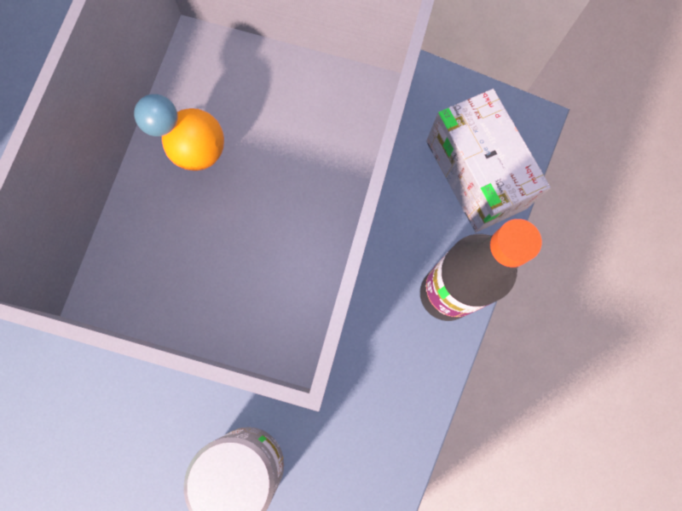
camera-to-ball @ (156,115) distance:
510 mm.
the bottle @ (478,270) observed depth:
421 mm.
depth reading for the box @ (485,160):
553 mm.
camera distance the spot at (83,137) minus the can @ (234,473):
81 mm.
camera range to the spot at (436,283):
505 mm.
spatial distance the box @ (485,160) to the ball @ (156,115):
323 mm.
